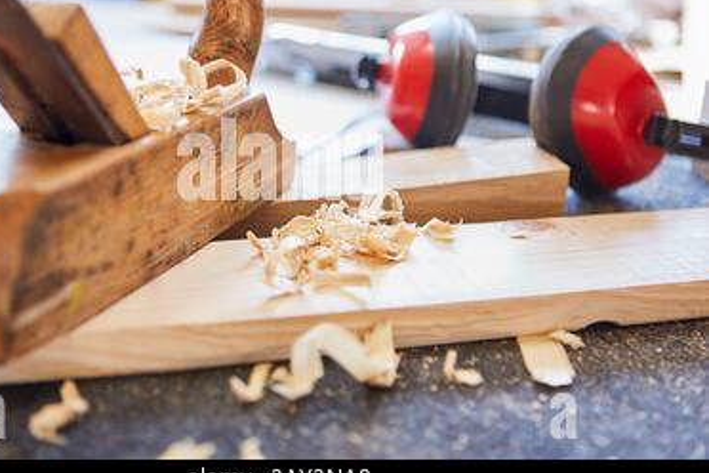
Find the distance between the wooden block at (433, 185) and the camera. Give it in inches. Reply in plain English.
The wooden block at (433, 185) sits about 30.0 inches away.
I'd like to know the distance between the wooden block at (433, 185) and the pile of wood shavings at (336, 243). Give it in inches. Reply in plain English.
Somewhere around 3.8 inches.
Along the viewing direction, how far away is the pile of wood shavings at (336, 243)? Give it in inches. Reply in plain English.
Estimated at 27.1 inches.
